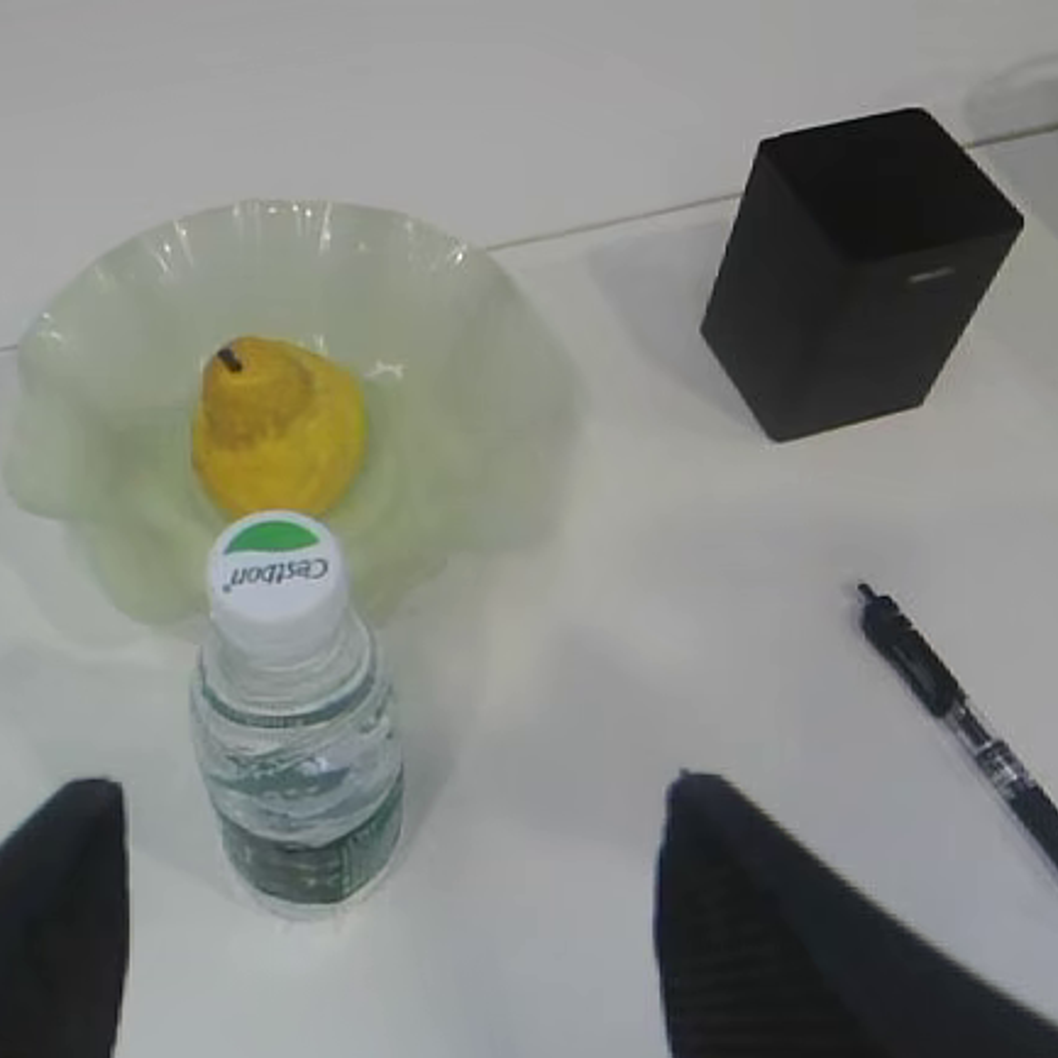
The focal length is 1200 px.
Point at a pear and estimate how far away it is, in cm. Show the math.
Pixel: (277, 428)
Edge pixels: (191, 428), (365, 428)
Span in the image = 365 - 191 = 174 px
Physical span ~ 6.7 cm
Depth = focal length * physical span / span in the image = 1200 * 6.7 / 174 = 46.2 cm
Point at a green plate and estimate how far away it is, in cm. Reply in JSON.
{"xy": [492, 367], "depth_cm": 49.0}
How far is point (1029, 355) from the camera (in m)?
0.540
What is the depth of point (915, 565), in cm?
47.9
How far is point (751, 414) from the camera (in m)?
0.523
